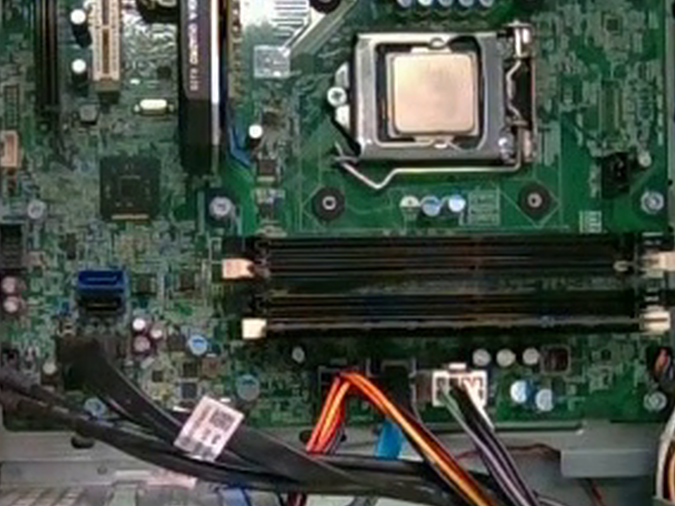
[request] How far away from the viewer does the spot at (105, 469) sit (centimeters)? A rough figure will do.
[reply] 33
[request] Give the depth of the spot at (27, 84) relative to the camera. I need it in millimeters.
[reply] 333
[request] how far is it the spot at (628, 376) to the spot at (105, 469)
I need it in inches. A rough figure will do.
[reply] 8
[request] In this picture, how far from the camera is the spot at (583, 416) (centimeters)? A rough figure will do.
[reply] 35
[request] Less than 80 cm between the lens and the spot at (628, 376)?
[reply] Yes
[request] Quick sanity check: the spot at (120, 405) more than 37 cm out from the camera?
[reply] No
